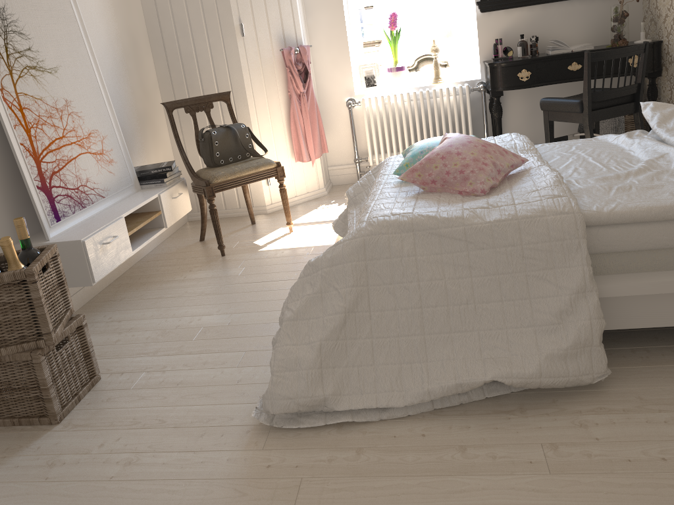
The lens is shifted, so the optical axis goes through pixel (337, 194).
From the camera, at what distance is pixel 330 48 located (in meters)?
4.41

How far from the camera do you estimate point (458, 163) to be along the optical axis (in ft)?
6.88

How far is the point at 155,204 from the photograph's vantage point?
3.16 m

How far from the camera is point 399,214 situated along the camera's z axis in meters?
1.93

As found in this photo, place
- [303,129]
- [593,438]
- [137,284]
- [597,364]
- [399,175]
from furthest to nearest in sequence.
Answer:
[303,129]
[137,284]
[399,175]
[597,364]
[593,438]

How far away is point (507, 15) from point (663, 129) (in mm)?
1982

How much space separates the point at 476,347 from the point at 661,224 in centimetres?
68

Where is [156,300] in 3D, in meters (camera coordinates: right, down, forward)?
(-0.88, 0.52, 2.84)

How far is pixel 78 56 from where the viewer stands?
2.99 metres

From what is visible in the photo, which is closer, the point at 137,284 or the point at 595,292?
the point at 595,292

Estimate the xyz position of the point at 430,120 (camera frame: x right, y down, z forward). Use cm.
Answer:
(69, -54, 429)

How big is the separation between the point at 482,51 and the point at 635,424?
320 centimetres

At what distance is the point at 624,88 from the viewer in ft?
11.0

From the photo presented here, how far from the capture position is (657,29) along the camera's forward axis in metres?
3.82

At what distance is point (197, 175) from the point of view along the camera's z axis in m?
3.41

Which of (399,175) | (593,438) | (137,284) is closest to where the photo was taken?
(593,438)

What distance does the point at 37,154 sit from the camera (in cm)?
254

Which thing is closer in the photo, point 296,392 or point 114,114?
point 296,392

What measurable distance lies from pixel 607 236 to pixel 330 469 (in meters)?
1.07

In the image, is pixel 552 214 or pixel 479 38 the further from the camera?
pixel 479 38

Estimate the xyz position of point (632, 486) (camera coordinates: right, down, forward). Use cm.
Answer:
(69, 68, 135)

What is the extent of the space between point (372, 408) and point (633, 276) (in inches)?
34.9

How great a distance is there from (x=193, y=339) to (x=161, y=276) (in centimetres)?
88
